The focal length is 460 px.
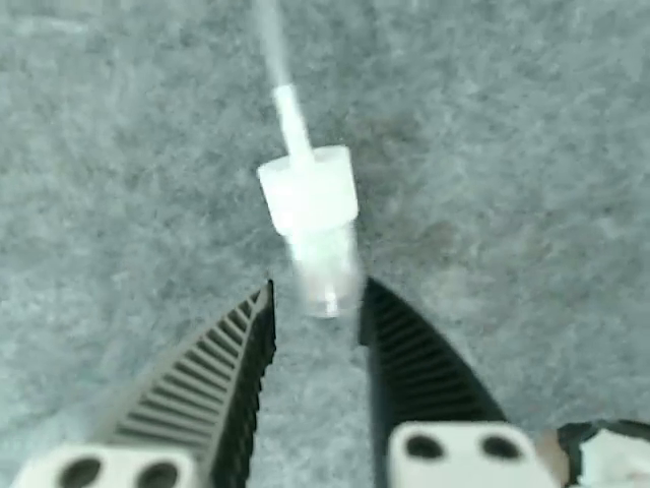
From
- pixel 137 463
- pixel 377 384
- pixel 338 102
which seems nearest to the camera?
pixel 137 463

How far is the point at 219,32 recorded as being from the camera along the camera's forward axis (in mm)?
116

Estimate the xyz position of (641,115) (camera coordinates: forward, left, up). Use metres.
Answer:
(0.128, -0.089, 0.037)

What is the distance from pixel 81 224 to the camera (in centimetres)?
12.7

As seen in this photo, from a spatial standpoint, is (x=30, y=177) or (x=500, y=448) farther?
(x=30, y=177)

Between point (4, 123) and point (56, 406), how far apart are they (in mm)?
83

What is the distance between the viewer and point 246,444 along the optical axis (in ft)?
0.313

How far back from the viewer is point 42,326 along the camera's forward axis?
0.134 m

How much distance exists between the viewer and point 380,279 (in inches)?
5.34

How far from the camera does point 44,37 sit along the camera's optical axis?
0.114 meters

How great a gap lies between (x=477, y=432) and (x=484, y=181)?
3.00 inches

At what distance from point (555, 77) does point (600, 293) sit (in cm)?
6.6

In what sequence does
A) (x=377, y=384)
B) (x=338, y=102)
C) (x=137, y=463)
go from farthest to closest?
(x=338, y=102) > (x=377, y=384) > (x=137, y=463)

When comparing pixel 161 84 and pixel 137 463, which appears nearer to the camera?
pixel 137 463

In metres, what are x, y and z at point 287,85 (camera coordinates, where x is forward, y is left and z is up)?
(0.120, 0.010, 0.042)

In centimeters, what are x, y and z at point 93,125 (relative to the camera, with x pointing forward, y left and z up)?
(12.0, 6.0, 3.2)

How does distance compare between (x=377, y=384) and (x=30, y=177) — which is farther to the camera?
(x=30, y=177)

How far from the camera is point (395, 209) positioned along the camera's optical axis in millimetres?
130

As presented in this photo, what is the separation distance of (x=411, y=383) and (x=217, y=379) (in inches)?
1.55

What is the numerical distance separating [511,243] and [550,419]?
2.39 inches

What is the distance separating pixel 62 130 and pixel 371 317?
0.306ft

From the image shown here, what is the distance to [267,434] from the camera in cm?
14.8

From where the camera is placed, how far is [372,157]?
12.6 centimetres
